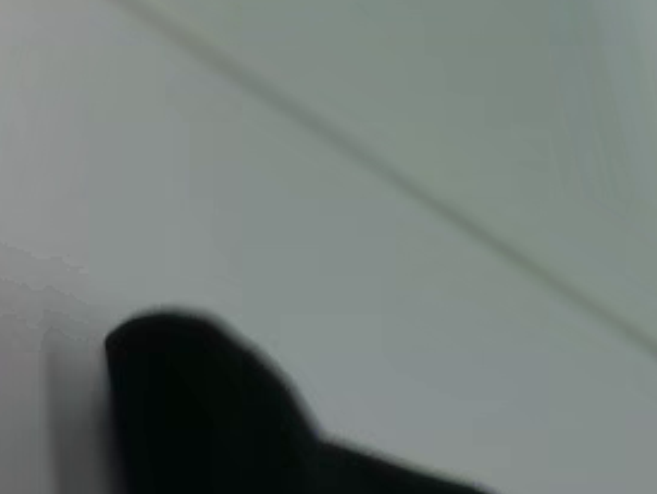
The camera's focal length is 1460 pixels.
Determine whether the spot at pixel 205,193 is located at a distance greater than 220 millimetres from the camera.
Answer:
Yes
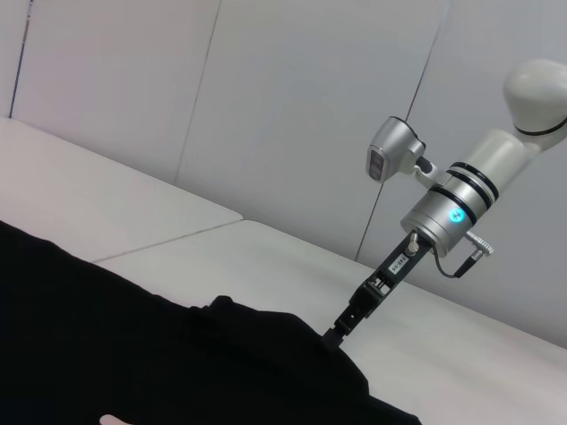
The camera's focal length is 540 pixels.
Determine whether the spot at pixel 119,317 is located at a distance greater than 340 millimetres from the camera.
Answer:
Yes
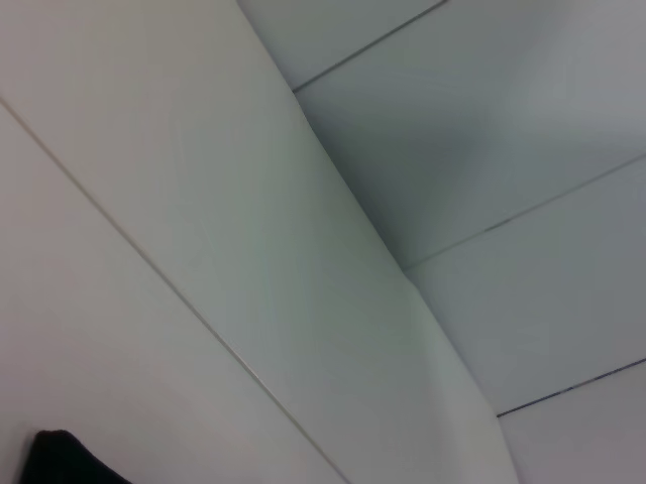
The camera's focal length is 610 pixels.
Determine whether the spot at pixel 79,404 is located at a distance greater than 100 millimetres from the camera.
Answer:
Yes
